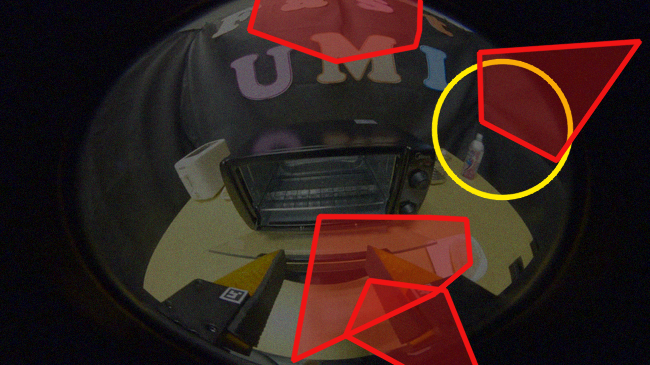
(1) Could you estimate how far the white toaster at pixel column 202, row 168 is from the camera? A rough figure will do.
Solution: 374 millimetres.
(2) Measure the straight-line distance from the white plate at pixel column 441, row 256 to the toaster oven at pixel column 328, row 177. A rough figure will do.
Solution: 328 millimetres.
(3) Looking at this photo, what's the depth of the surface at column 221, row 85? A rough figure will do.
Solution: 487 millimetres.
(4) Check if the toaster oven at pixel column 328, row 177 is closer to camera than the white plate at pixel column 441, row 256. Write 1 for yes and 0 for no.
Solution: 0
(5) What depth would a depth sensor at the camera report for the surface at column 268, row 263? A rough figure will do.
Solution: 111 millimetres.
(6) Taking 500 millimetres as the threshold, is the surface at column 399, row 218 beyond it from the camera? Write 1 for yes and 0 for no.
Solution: 0
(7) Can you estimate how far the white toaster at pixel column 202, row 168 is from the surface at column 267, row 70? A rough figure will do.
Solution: 510 millimetres.
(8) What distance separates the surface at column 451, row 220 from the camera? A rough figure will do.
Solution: 305 millimetres.
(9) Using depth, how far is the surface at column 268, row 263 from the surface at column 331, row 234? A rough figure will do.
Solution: 211 millimetres.
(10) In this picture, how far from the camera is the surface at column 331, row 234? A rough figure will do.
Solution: 313 millimetres.
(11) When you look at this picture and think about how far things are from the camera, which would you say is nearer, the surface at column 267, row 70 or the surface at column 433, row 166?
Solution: The surface at column 433, row 166.
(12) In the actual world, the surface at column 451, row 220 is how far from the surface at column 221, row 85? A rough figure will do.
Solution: 1010 millimetres.
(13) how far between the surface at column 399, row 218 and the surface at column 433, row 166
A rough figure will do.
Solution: 129 millimetres.
